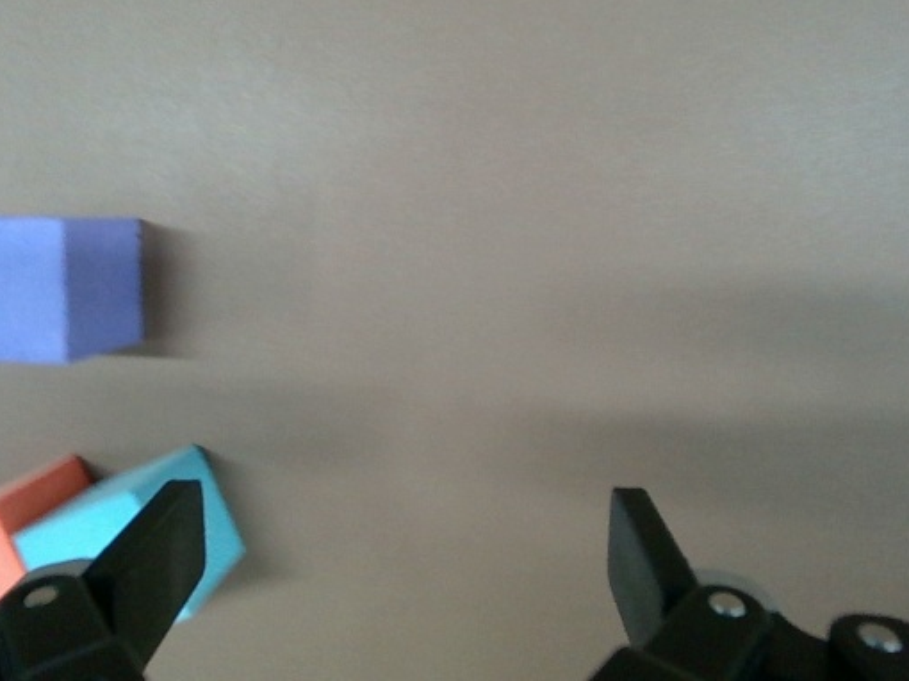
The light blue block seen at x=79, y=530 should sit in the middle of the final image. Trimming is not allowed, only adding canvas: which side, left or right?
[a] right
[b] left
[b]
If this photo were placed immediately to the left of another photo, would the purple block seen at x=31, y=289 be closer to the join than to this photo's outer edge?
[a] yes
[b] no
[b]
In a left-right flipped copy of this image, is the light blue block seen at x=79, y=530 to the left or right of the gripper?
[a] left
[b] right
[b]
